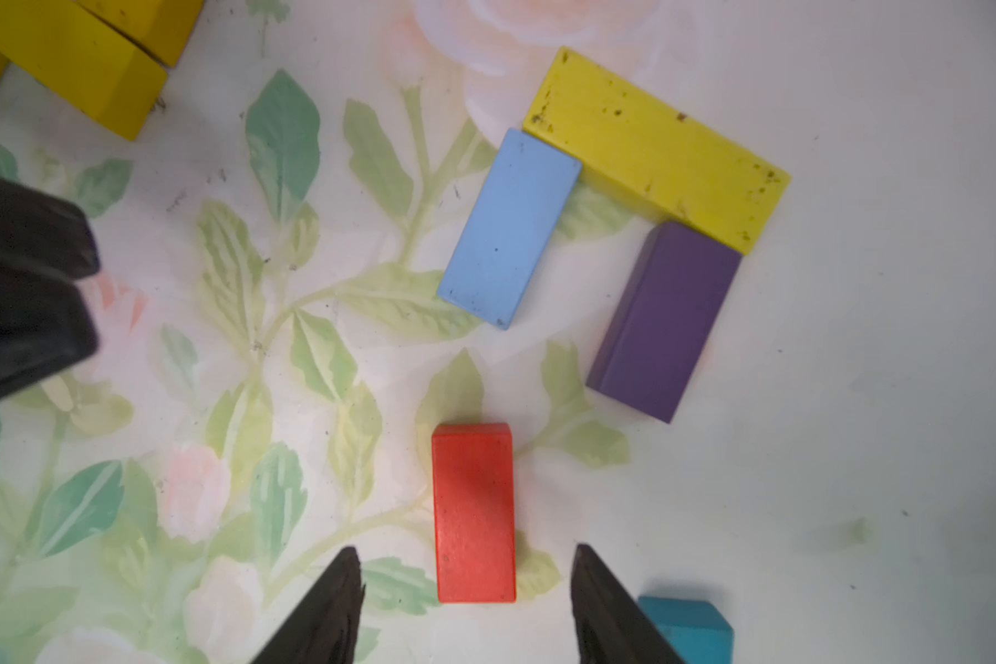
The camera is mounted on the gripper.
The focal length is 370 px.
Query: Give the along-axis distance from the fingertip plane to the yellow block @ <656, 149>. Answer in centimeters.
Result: About 7.8 cm
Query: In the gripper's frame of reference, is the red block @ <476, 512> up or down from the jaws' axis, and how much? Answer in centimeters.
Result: Down 2.1 cm
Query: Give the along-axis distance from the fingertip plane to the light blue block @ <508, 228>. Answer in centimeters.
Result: About 7.1 cm
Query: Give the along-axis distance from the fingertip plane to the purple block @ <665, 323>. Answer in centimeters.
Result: About 5.6 cm
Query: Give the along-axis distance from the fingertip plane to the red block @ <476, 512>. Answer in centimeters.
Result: About 3.1 cm
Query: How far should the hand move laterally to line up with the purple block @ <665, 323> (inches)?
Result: Right 2.7 in
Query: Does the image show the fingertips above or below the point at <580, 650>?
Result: Above
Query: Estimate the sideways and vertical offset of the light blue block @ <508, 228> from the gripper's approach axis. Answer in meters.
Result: Right 0.014 m; up 0.063 m
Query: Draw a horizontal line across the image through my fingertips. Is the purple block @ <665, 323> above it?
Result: Yes
